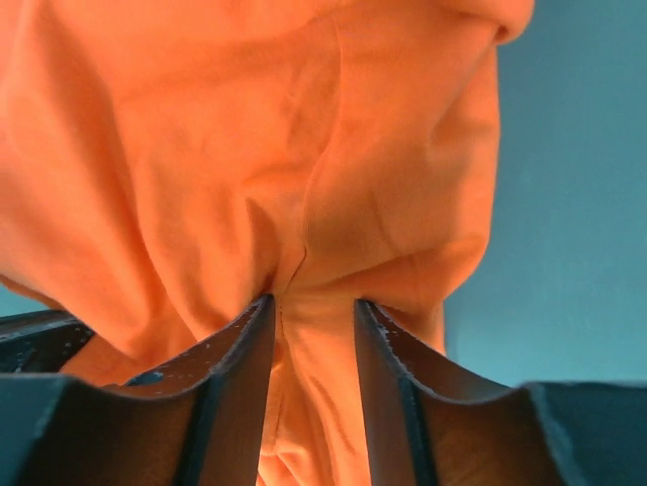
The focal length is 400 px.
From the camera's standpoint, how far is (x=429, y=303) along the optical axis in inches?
5.01

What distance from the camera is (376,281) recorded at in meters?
0.130

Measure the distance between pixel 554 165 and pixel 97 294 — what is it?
0.167m

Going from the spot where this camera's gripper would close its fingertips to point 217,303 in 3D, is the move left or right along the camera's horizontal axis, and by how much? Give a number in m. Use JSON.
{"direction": "left", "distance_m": 0.035}

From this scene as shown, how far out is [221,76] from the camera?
0.382 feet

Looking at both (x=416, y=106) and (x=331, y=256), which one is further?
(x=331, y=256)

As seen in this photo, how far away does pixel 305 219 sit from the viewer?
0.120 metres

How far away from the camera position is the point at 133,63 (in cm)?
12.2

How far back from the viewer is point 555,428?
3.1cm

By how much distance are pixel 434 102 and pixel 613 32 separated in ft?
0.145

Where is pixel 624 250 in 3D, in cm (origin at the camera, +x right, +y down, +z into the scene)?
(8.8, 0.1, 11.5)

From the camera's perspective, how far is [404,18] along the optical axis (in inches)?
3.84

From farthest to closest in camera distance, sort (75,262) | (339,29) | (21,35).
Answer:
(75,262), (21,35), (339,29)

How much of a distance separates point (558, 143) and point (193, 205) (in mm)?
113

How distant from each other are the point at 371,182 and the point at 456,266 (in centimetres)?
3.8

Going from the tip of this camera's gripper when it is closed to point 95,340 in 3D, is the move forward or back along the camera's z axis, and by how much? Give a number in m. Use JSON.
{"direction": "forward", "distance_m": 0.025}

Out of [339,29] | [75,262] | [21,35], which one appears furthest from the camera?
[75,262]

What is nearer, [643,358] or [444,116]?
[444,116]

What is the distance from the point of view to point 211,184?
13.1 cm

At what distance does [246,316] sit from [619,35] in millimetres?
119

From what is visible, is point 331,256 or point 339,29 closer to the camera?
point 339,29

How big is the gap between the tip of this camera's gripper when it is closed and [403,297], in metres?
0.036

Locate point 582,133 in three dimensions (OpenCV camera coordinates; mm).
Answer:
(70, -30, 105)

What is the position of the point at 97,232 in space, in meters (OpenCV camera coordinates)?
(-0.085, -0.005, 0.148)

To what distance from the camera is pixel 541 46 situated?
99 millimetres

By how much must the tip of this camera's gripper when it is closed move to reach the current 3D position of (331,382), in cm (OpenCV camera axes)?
(0.7, 3.1, 0.1)

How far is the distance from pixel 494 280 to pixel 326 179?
6.5cm
